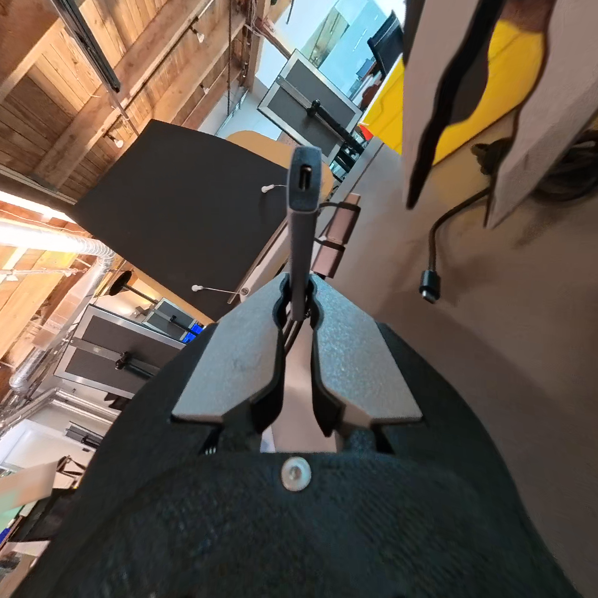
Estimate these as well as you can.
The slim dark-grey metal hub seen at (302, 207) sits 0.2ft from the camera.
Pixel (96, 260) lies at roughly 15.9ft from the camera.
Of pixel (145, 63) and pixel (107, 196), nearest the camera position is pixel (107, 196).
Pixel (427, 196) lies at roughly 0.9ft from the camera.
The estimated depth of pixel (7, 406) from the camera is 16.1ft.
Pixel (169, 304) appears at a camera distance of 6.4ft.
